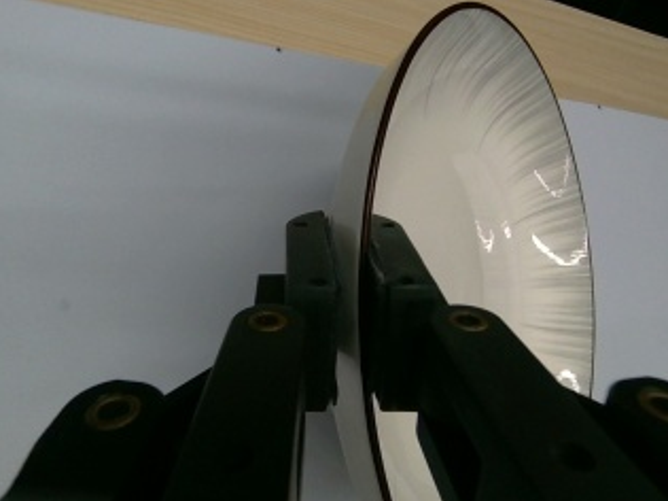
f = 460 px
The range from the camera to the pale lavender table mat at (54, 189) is 14.7 cm.
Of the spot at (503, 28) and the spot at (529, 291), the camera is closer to the spot at (503, 28).
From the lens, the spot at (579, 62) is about 33.5 cm away.
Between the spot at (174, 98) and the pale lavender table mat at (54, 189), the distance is 5.6 cm.
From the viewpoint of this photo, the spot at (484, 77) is 16.6 cm away.
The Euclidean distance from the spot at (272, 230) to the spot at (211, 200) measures 2.5 cm.
